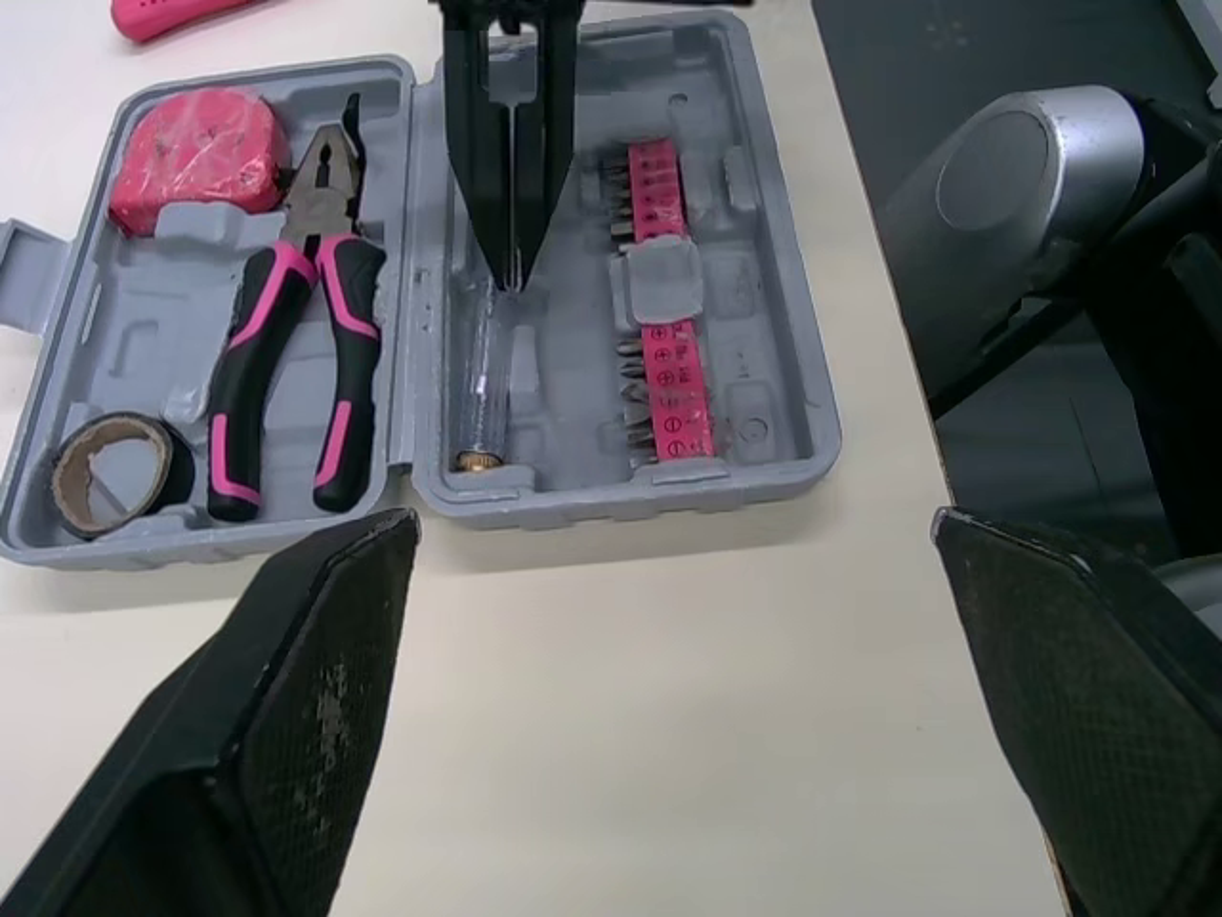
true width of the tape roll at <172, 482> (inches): 1.6
